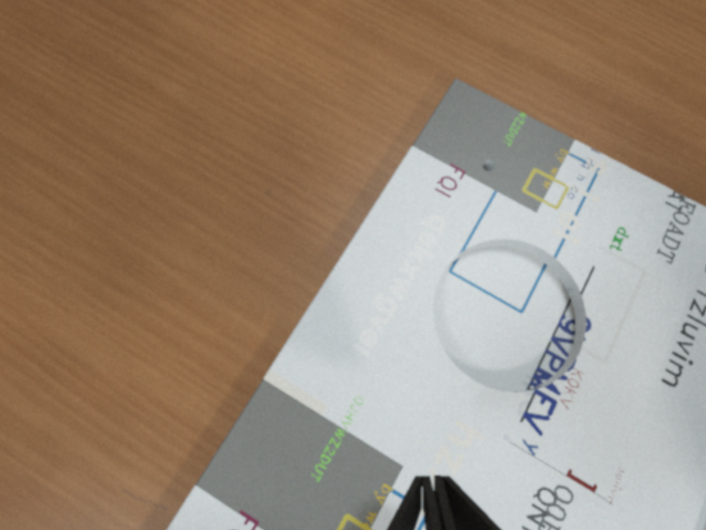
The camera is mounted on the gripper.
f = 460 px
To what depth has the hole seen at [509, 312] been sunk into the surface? Approximately 0.8cm.
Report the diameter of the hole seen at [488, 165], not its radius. Approximately 0.4cm.
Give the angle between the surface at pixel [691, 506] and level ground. Approximately 0°.
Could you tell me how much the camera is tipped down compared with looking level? Approximately 74°.
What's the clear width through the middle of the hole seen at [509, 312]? Approximately 4.9cm.
